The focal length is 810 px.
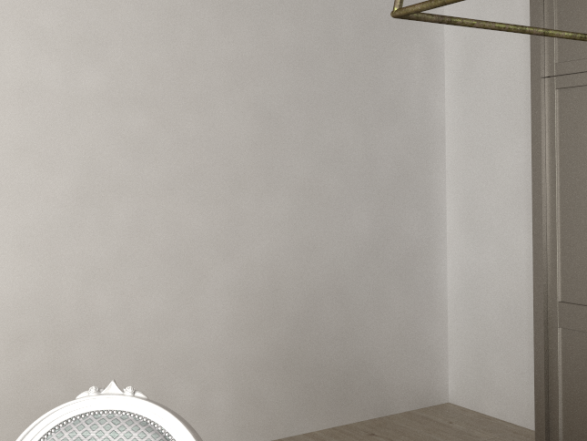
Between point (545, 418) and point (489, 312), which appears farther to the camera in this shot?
point (489, 312)

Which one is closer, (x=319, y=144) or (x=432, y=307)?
(x=319, y=144)

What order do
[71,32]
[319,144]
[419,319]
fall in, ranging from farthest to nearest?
[419,319], [319,144], [71,32]

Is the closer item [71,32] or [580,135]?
[580,135]

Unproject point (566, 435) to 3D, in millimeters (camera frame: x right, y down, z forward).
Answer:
(956, 752, 2878)

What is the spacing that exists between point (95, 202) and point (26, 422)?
84 centimetres

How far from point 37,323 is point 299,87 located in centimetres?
148

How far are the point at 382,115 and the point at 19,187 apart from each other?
5.64 feet

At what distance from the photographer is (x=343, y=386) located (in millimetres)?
3757

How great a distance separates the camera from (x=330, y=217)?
368 cm

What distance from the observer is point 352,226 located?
3.75 meters

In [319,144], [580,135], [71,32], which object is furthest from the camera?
[319,144]

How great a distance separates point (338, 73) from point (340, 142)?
0.32 m

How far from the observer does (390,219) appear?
3870 mm

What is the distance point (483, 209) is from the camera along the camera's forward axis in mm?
3846

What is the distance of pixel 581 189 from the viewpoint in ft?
9.07

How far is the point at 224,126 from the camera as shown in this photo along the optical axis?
3368 millimetres

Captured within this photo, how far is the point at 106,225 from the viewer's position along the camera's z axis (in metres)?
3.11

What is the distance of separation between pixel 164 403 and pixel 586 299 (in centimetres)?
166

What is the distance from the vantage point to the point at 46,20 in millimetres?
2954

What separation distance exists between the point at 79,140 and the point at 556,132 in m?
1.75

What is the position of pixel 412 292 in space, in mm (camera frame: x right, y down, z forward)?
(581, 351, 3962)

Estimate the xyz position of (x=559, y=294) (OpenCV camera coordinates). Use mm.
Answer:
(938, 260, 2871)
